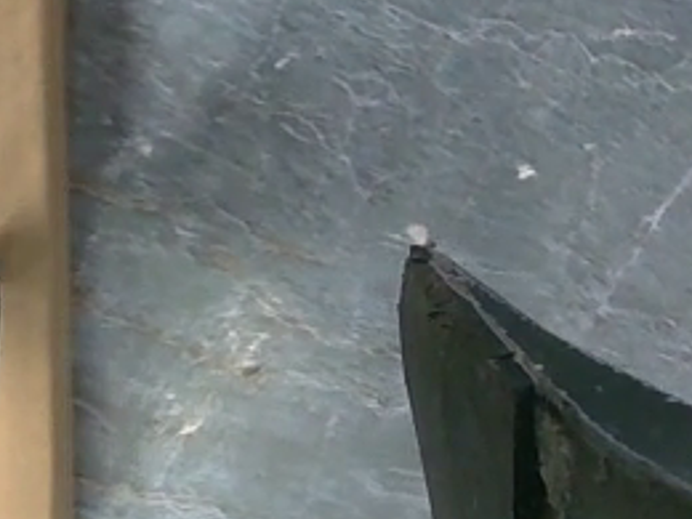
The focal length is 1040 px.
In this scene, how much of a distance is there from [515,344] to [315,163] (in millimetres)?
73

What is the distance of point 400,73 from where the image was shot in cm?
17.1

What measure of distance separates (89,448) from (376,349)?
0.057 meters

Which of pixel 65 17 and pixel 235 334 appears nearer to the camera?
pixel 65 17

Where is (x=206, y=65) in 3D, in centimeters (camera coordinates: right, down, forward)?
(-2.3, -3.2, 17.0)

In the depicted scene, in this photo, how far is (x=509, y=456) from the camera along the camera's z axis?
10.5 cm

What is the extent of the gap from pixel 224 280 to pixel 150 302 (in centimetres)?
1.4

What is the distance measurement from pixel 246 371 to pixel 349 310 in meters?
0.022

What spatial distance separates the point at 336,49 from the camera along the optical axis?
16.9cm

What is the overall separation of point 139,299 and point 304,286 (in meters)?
0.029

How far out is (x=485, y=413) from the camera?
0.369ft

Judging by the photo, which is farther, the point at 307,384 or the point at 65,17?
the point at 307,384

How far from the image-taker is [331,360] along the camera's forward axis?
190 millimetres

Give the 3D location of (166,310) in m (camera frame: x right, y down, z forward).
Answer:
(-0.032, 0.009, 0.186)

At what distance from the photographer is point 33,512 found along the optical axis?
0.549 ft

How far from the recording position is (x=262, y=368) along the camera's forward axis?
7.48 inches

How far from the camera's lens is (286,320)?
0.187 metres

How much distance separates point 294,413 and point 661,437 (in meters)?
0.111

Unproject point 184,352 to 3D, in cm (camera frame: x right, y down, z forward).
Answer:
(-2.9, 1.7, 18.9)

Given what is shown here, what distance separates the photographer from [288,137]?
174mm
